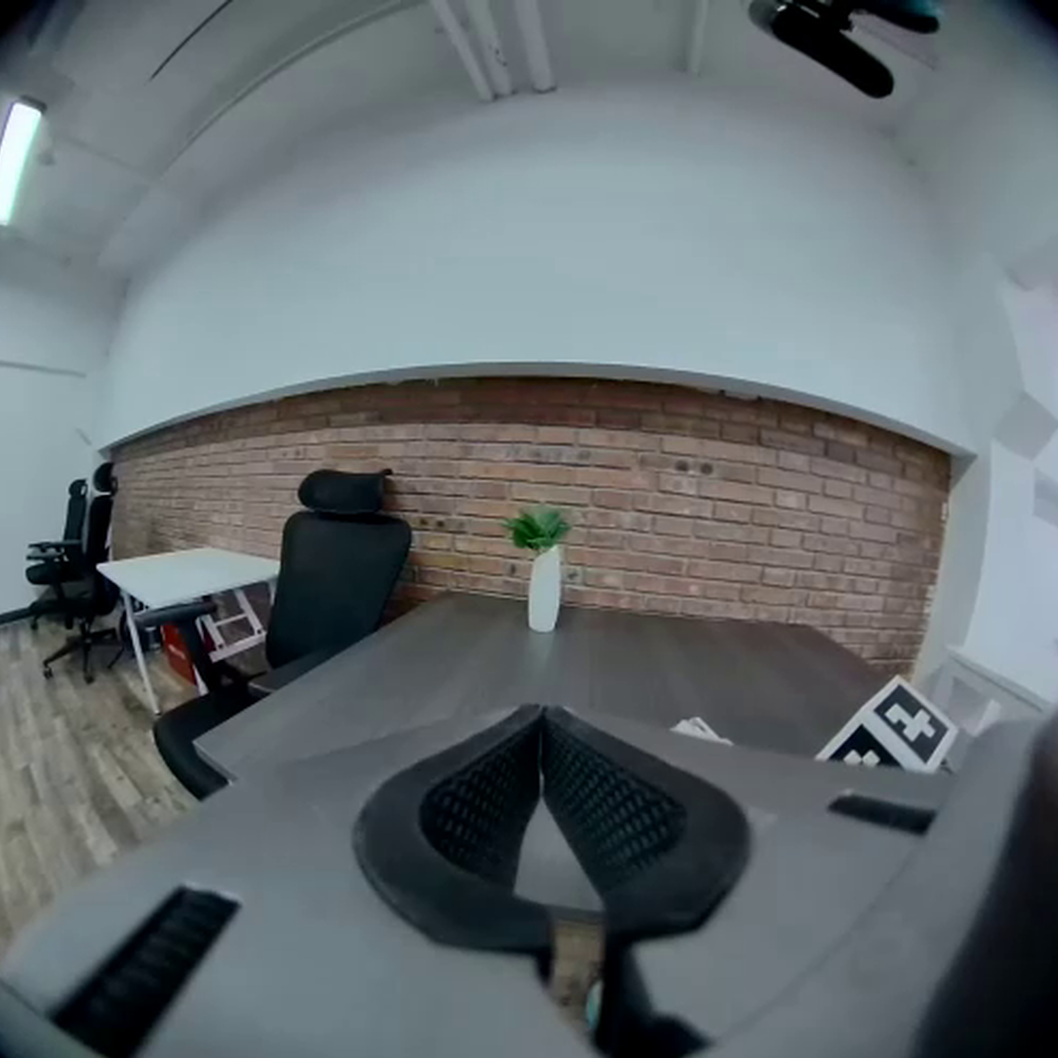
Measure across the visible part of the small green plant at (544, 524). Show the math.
True size ≈ 12.8 cm
Edge pixels: (513, 541), (562, 516)
Size in the image = √((562 − 513)² + (541 − 516)²) = 55 px
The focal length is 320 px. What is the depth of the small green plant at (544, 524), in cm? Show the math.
Distance = focal length × true size ÷ size in the image = 320 × 12.8 ÷ 55 = 74.5 cm
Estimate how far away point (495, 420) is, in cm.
94.7
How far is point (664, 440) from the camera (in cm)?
87.8
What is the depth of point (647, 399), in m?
0.870
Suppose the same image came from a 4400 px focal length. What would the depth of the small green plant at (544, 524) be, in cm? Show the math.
Distance = focal length × true size ÷ size in the image = 4400 × 12.8 ÷ 55 = 1024.0 cm
